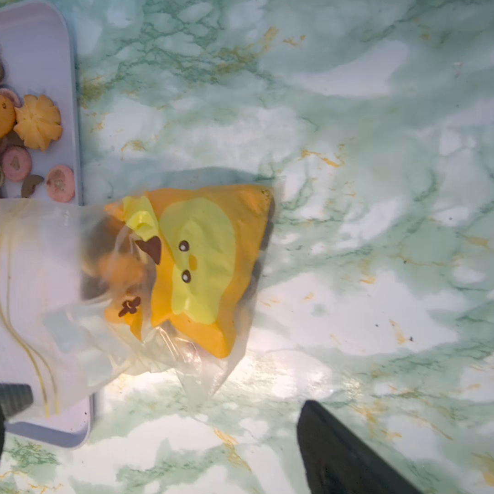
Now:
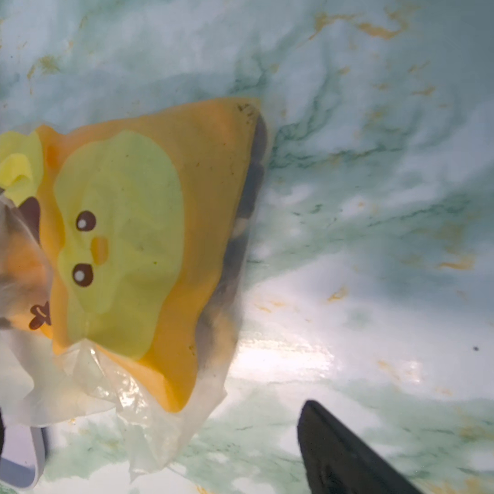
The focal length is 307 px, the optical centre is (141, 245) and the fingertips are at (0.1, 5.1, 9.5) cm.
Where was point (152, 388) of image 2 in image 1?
[211, 344]
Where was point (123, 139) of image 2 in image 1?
[200, 202]
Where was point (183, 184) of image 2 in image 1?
[234, 230]
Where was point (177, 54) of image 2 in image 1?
[225, 154]
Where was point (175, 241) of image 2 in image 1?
[231, 261]
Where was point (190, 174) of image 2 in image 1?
[238, 225]
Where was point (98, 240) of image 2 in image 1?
[191, 257]
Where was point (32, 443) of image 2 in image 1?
[88, 408]
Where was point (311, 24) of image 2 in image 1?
[299, 153]
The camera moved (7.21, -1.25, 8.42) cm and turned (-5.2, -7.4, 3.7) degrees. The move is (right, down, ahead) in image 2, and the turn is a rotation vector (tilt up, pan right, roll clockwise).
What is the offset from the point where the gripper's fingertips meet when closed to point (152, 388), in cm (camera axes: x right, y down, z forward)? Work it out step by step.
Same point in image 1: (211, 344)
Lens distortion: small
Corrected for the turn = (211, 344) rotated by (5.2, 7.4, -3.7) degrees = (257, 311)
Shift in x = 257 - 152 = 105 px
Pixels from centre = 257 - 141 = 116 px
Depth = (focal length * move right - pixels from centre * move ahead) / shift = (307 * 7.21 - 116 * 8.42) / 105 = (2213.47 - 976.72) / 105 = 1236.75 / 105 = 11.8 cm
Right of the camera: about 0.4 cm
Down from the camera: about 5.1 cm
Offset = (right, down, depth) - fingertips = (0.4, 5.1, 11.8) - (0.1, 5.1, 9.5) = (0.3, 0.0, 2.3) cm
If I closed now, would that point be between the fingertips? no
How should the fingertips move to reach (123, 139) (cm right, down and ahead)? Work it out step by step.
Same point in image 1: (200, 202)
Lens distortion: small
Corrected for the turn = (200, 202) rotated by (5.2, 7.4, -3.7) degrees = (240, 166)
Shift in x = 240 - 123 = 117 px
Pixels from centre = 240 - 141 = 99 px
Depth = (focal length * move right - pixels from centre * move ahead) / shift = (307 * 7.21 - 99 * 8.42) / 117 = (2213.47 - 833.58) / 117 = 1379.89 / 117 = 11.8 cm
Right of the camera: about -0.7 cm
Down from the camera: about -3.8 cm
Offset = (right, down, depth) - fingertips = (-0.7, -3.8, 11.8) - (0.1, 5.1, 9.5) = (-0.8, -8.9, 2.3) cm
If I closed now, would that point be between the fingertips? no
